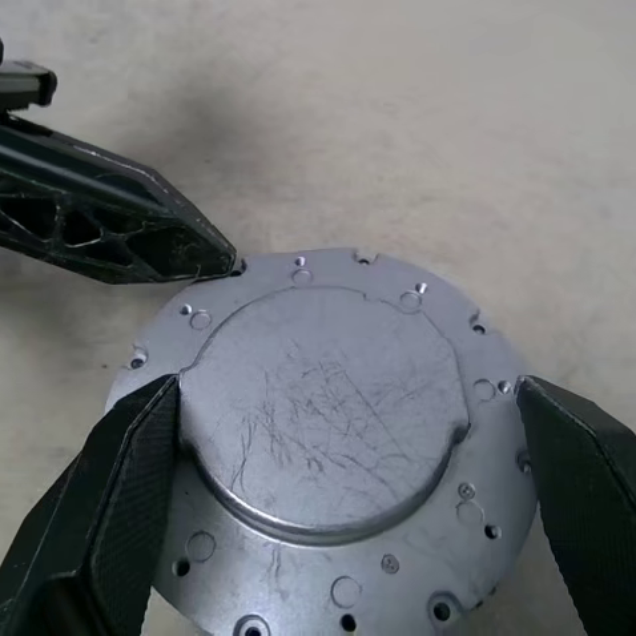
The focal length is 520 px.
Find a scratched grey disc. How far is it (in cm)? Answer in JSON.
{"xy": [355, 490], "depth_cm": 8.6}
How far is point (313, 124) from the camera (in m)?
0.214
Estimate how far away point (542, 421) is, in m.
0.089
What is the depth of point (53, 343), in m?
0.160
